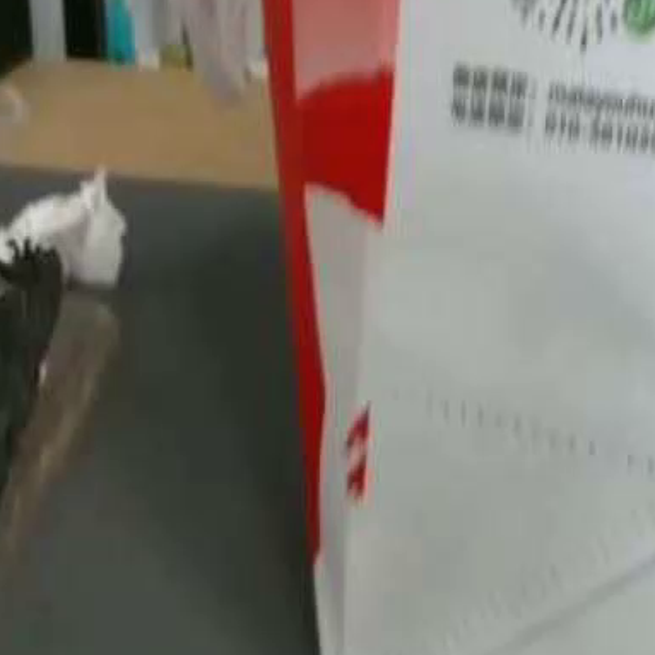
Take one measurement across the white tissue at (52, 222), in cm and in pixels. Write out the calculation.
Real span ≈ 6.5 cm
Edge pixels: (13, 218), (123, 232)
Apparent span = √((123 - 13)² + (232 - 218)²) = 111 px
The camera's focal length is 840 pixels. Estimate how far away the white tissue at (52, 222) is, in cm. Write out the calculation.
Depth = focal length · real span / apparent span = 840 · 6.5 / 111 = 49.2 cm
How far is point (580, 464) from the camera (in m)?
0.22
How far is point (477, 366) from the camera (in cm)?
22.7
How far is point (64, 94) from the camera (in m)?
0.75
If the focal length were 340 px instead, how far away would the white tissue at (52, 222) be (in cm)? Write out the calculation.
Depth = focal length · real span / apparent span = 340 · 6.5 / 111 = 19.9 cm
